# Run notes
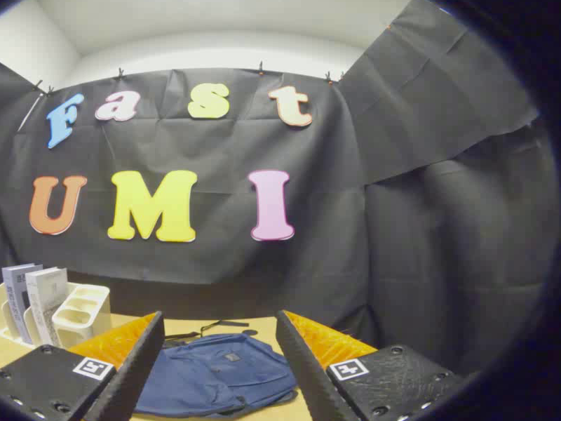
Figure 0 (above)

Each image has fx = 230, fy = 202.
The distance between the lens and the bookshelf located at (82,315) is 326 mm.
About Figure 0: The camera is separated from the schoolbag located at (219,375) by 300 mm.
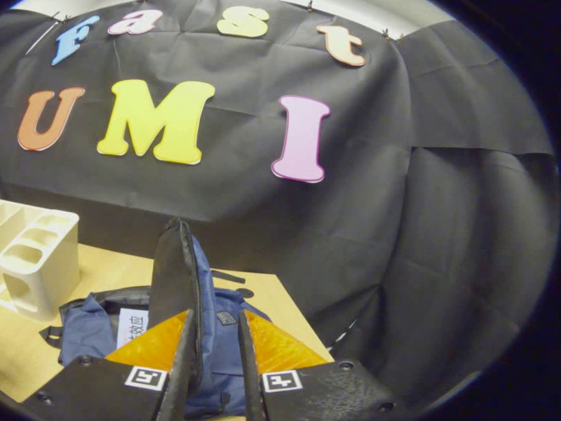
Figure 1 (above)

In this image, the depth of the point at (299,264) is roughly 766 mm.
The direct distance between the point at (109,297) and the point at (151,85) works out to 731 mm.
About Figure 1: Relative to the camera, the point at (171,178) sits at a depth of 621 mm.
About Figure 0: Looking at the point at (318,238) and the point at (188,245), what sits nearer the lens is the point at (188,245).
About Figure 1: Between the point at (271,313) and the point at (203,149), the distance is 553 mm.
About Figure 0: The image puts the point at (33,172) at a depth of 616 mm.
